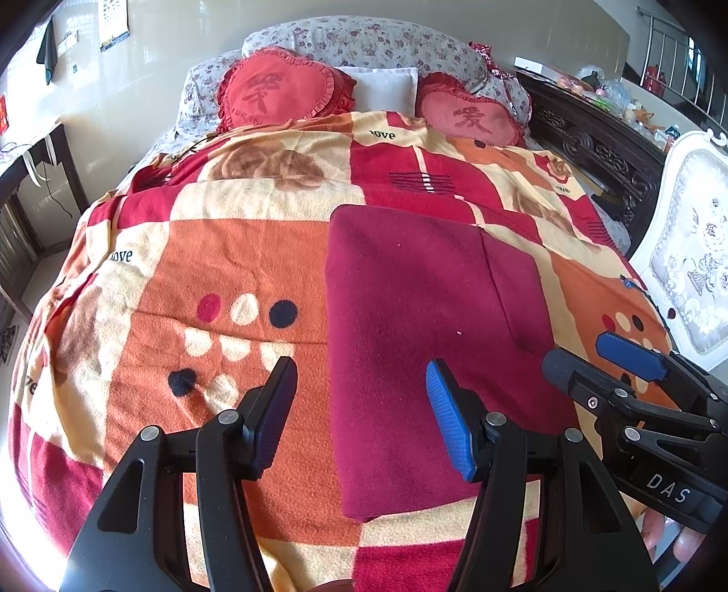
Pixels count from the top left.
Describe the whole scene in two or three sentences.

A bed is covered with a red, orange and cream patterned blanket, and a folded dark red cloth item lies in the middle of it. Red frilled cushions and a white pillow rest at the far end, with dark carved wooden furniture and a white ornate frame on the right. Black gripper jaws, some with blue pads, reach in from the bottom and right.

Which is the far one, the patterned blanket located at [219, 255] or pixel [388, 445]?

The patterned blanket located at [219, 255].

Please report the distance between the lens and pixel [182, 217]. [cm] Roughly is fine.

30 cm.

depth of pixel [326, 513]
[cm] Roughly is fine.

16 cm.

Which one is more in the foreground, the dark red fleece garment located at [410, 328] or the white pillow located at [387, 87]?

The dark red fleece garment.

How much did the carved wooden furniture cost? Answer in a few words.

Can't tell from the photo.

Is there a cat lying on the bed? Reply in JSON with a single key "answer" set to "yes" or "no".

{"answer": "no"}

